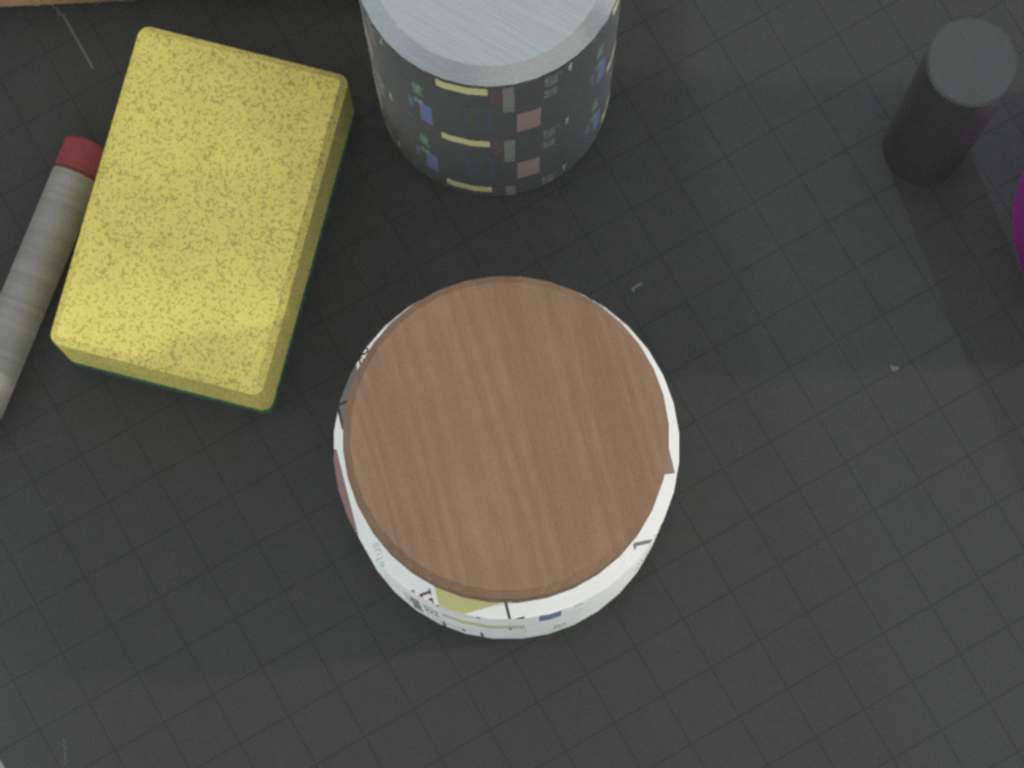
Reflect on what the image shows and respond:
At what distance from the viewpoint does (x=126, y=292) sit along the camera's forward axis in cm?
72.7

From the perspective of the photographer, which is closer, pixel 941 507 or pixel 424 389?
pixel 424 389

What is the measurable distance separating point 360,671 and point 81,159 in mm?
163

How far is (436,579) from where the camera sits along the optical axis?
65.8cm

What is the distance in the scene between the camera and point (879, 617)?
74.9 cm

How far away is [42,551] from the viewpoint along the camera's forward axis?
75.3 cm

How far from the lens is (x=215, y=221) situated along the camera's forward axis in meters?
0.73

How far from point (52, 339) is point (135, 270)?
29 millimetres

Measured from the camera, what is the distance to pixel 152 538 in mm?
753

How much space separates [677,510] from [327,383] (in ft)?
0.34

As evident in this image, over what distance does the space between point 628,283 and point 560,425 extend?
0.11m

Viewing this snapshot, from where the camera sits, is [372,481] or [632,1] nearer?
[372,481]

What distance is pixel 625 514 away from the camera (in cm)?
65.9

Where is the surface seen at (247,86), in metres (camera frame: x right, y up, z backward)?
(-0.072, 0.081, -0.736)

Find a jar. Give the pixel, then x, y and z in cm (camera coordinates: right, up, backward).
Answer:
[506,455], at (-0.1, -1.7, -66.1)

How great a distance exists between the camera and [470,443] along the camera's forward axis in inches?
26.06

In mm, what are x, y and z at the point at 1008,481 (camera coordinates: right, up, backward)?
(139, -27, -755)

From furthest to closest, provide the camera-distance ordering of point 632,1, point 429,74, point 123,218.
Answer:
point 632,1
point 123,218
point 429,74
